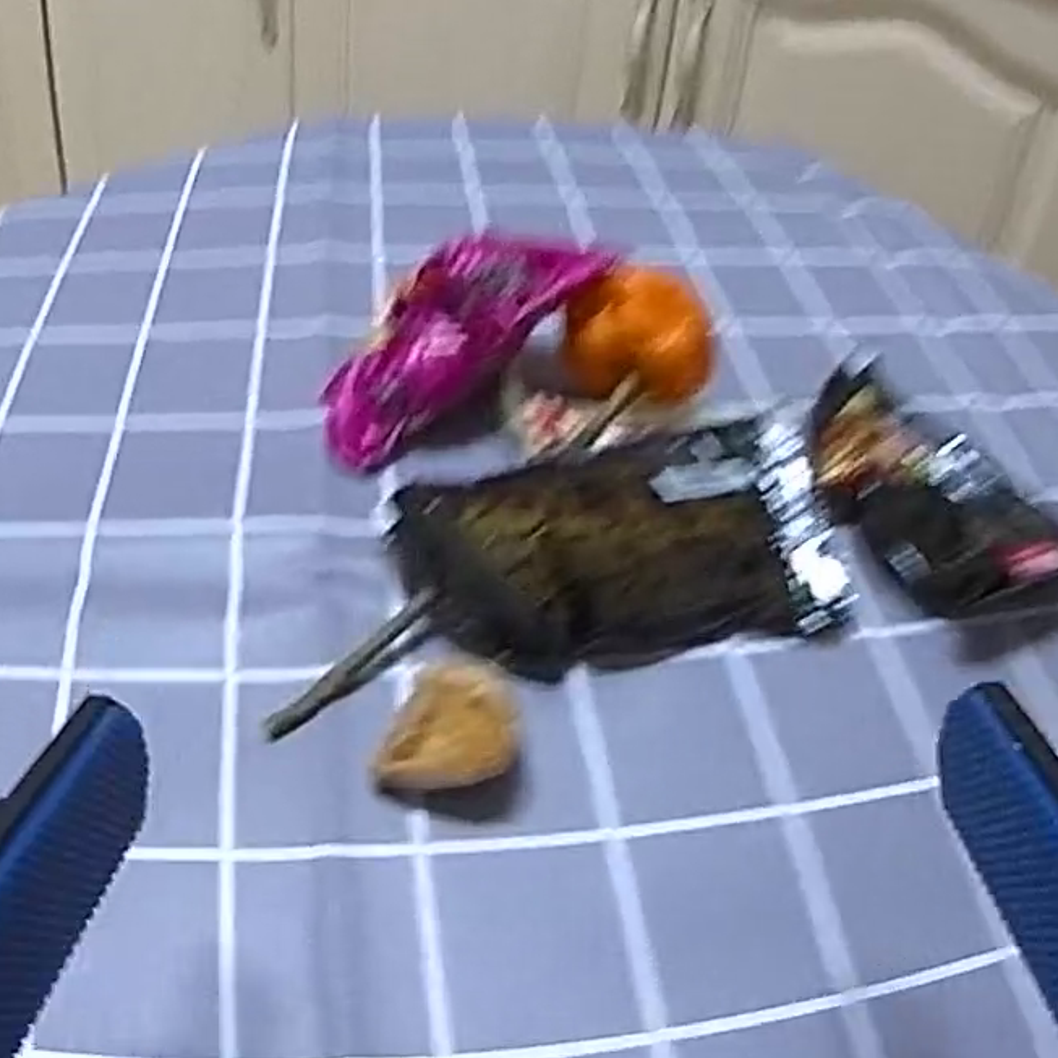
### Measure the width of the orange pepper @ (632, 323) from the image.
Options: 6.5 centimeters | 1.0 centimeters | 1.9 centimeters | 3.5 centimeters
3.5 centimeters

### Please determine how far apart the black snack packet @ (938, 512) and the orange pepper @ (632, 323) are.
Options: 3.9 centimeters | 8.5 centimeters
8.5 centimeters

